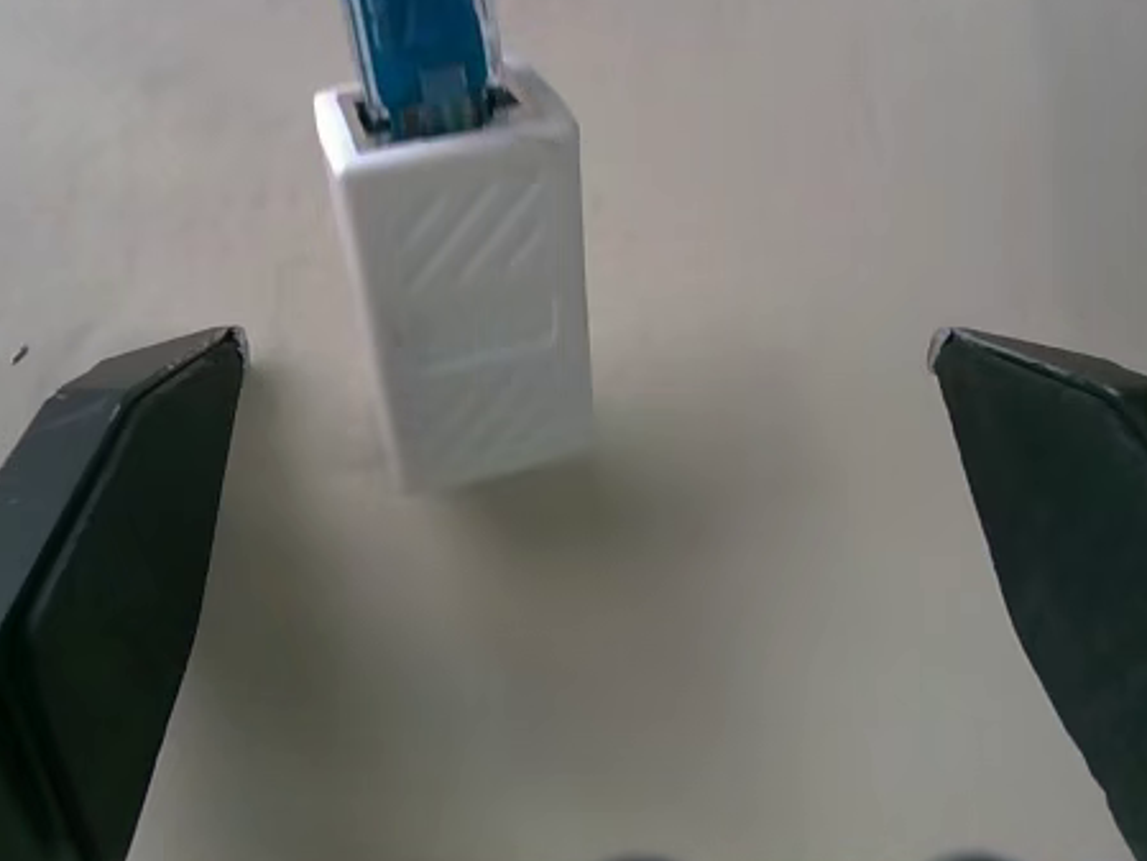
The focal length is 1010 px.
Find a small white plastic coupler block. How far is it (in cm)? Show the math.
Pixel: (463, 228)
Edge pixels: (355, 296), (580, 247)
Span in pixels = sqrt((580 - 355)**2 + (296 - 247)**2) = 230 px
True span ~ 2.0 cm
Distance from the camera = focal length * true span / span in pixels = 1010 * 2.0 / 230 = 8.8 cm
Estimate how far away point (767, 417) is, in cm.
11.3
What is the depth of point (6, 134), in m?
0.10
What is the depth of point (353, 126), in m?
0.09
